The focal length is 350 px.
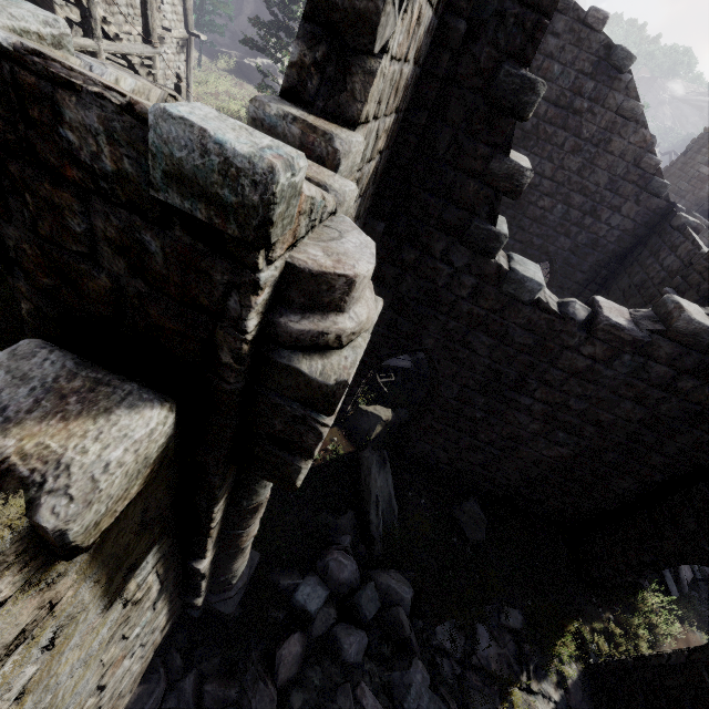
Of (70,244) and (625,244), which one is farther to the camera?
(625,244)

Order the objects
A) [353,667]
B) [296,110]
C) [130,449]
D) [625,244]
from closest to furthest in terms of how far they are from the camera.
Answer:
[130,449], [296,110], [353,667], [625,244]

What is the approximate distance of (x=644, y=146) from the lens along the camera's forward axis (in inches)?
464

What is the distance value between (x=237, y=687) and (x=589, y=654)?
26.5ft

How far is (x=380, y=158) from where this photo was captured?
4.71 metres

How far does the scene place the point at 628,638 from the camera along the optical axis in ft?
28.2

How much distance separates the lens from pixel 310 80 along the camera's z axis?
2.73 m

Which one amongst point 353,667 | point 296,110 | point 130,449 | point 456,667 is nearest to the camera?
point 130,449

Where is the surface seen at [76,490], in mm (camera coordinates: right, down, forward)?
(-1016, 497, 1298)

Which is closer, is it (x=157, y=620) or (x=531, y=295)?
(x=157, y=620)

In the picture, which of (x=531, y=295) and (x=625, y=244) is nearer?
(x=531, y=295)

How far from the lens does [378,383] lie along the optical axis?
1152 centimetres

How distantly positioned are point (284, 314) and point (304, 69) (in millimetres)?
2209

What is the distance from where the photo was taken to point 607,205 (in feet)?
42.7

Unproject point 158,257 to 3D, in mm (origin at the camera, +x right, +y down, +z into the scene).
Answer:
(-801, -397, 1452)

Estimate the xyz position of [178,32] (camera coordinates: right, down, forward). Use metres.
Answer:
(-7.08, -12.98, 14.30)

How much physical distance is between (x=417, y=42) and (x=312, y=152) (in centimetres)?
232

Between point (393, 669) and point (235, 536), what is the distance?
507 centimetres

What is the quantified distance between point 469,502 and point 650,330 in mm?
5933

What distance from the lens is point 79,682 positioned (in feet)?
8.51

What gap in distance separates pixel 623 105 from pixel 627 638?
49.9 feet

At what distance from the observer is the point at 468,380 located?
312 inches

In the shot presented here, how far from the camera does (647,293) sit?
11773 mm
